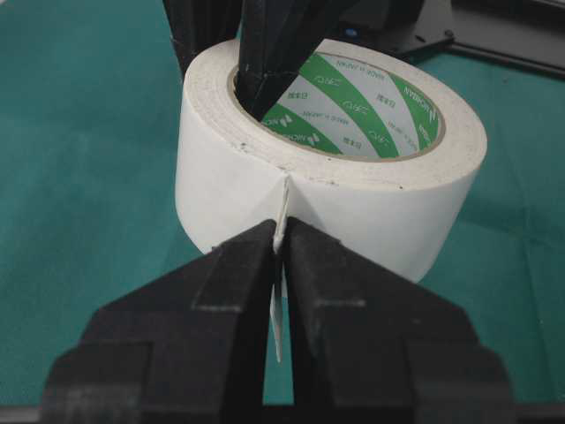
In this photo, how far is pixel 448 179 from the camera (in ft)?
0.537

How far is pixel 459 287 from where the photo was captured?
14.03 inches

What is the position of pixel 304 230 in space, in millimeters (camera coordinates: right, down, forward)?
(6, 2, 136)

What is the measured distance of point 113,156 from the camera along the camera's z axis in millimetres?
394

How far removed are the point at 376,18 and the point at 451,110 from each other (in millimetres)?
344

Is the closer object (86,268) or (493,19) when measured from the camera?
(86,268)

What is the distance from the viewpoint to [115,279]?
0.326m

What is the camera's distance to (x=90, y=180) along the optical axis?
14.79 inches

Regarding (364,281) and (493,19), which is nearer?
(364,281)

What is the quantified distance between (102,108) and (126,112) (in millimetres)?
18

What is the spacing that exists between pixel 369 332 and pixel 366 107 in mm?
148

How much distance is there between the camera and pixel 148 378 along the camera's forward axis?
2.65 inches

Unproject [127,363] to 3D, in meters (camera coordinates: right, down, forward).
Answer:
(-0.018, 0.017, 0.069)

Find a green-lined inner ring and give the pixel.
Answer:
(366,93)

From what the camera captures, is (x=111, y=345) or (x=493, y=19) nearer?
(x=111, y=345)

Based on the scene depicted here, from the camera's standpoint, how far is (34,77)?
0.441m

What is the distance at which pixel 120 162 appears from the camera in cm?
39.0
